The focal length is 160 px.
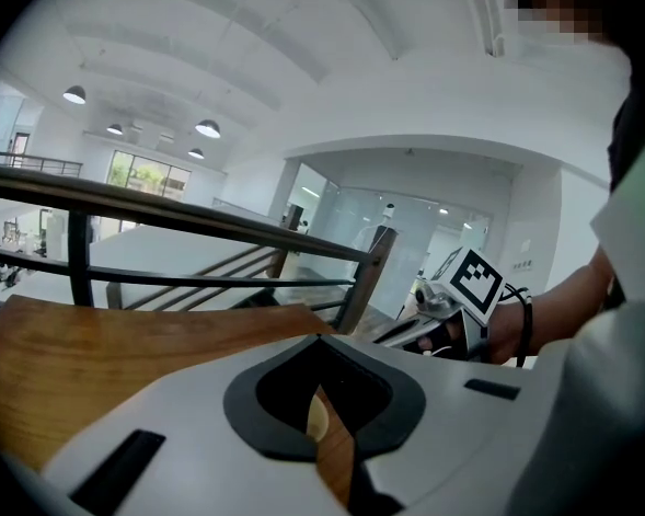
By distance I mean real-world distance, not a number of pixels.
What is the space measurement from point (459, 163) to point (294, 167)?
10.158 feet

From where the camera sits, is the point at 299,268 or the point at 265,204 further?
the point at 299,268

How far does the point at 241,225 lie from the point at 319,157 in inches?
138.25

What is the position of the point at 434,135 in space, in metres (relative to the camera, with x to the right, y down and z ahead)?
(0.948, -1.025, 1.055)

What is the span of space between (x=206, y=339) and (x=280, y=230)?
411 mm

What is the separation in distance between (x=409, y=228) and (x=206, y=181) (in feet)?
22.04

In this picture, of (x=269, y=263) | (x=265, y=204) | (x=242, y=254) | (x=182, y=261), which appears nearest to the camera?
(x=182, y=261)

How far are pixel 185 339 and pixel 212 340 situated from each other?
0.213 feet

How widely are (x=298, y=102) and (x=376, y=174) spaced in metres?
2.22

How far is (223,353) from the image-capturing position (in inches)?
12.39

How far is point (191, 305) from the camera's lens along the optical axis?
1671 mm

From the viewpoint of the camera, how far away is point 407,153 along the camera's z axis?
8.066ft

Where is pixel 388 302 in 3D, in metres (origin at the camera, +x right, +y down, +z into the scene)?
(1.300, 0.893, 3.131)

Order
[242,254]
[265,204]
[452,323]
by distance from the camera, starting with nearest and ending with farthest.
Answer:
1. [452,323]
2. [242,254]
3. [265,204]

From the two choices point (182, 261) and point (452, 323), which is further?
point (182, 261)

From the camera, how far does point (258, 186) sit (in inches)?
136.42

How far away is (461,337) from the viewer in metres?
0.13

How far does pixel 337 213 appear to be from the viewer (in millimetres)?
4195

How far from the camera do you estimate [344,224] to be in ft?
13.23

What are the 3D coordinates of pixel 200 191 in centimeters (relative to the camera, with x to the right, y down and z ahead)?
(-447.3, -245.9, 503.5)

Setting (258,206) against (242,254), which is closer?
(242,254)

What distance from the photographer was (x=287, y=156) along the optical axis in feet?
8.98

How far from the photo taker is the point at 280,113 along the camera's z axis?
2893 mm
